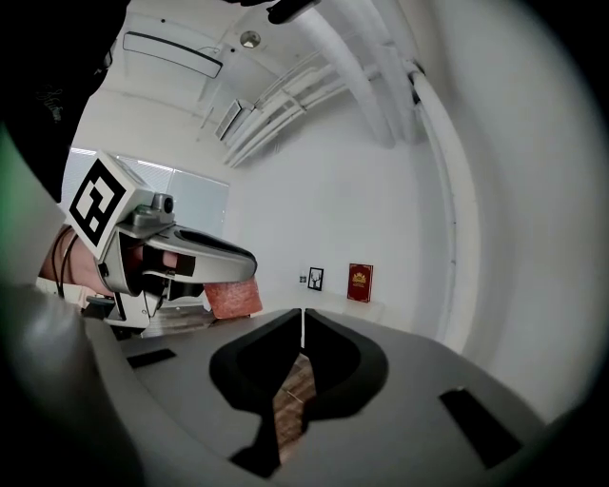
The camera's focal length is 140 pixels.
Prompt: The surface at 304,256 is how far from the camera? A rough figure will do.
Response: 1.5 m

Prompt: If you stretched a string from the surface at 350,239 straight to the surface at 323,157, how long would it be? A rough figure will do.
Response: 1.0 m

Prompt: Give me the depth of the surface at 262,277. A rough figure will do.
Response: 1.9 m

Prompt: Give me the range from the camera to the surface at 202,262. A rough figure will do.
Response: 0.1 m

